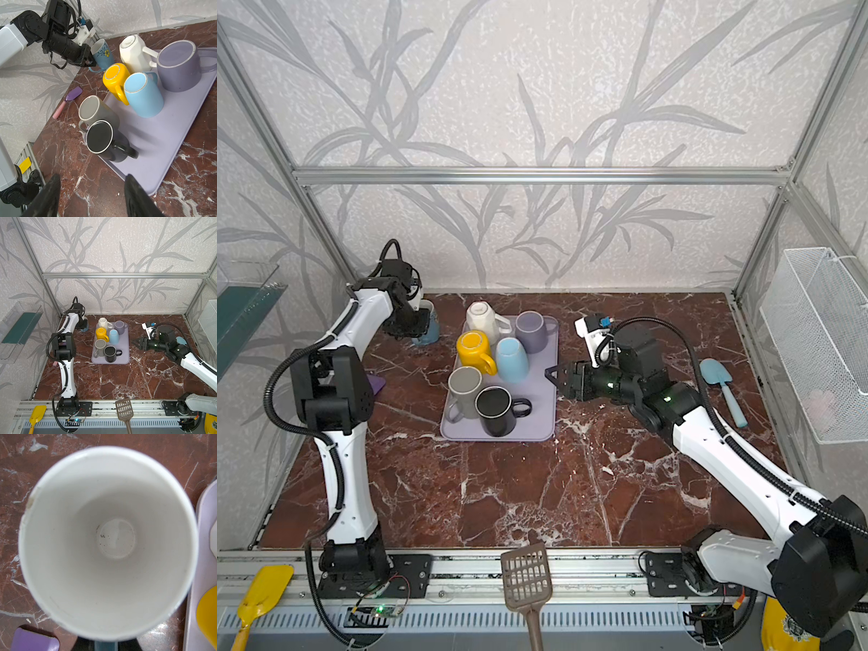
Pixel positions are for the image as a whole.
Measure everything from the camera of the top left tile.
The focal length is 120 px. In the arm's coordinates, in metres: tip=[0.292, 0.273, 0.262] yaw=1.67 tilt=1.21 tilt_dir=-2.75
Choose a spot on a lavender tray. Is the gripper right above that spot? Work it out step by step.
Lavender tray: pixel (165, 150)
Spot straight below the gripper: (162, 196)
Error right in the picture ≈ 0.034 m
Error up in the picture ≈ 0.082 m
Picture right, in the arm's axes = (cos(yaw), sin(yaw)) = (cos(1.67), sin(1.67)) = (-0.099, 0.995)
Picture up, in the arm's axes = (-sin(yaw), cos(yaw)) = (-0.995, -0.099)
Move = error right × picture right + error up × picture up = 0.034 × (-0.099, 0.995) + 0.082 × (-0.995, -0.099) = (-0.085, 0.026) m
New position = tip + move = (0.292, 0.273) + (-0.085, 0.026) = (0.207, 0.299) m
Distance to move = √((-0.085)² + 0.026²) = 0.089 m
Lined up (within 0.02 m)? 0.089 ≥ 0.02, so no
